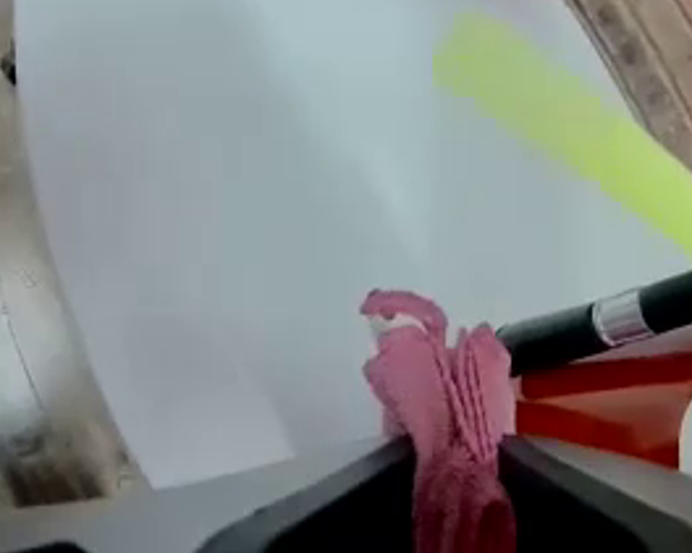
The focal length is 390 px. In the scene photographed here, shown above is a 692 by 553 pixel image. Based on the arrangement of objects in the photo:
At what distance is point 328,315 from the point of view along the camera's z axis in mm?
168

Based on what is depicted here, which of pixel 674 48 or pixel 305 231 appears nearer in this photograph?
pixel 305 231

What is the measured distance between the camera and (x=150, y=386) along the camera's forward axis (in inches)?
5.33

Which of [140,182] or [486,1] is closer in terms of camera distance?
[140,182]

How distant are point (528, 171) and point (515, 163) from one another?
0.014 m

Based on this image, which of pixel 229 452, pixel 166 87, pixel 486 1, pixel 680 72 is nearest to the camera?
pixel 229 452

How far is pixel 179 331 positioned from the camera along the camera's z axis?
0.471 feet

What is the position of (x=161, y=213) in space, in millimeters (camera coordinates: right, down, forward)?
(-70, -23, 151)

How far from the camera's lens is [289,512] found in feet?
0.242

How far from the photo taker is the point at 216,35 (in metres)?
0.176

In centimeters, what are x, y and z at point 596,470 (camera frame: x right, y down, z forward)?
(5.4, 4.6, 7.3)

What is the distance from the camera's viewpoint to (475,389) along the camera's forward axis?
0.343 ft

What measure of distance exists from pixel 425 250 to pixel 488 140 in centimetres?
10.6

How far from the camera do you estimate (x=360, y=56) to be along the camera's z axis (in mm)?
211

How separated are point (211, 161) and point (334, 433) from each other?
0.392 ft

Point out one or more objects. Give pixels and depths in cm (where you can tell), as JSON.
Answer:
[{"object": "yellow-green tag", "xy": [685, 210]}, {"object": "bunched pink cloth", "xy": [425, 368], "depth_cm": 10.6}]

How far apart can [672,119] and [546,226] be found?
13.92 inches

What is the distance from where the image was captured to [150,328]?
14.0 cm
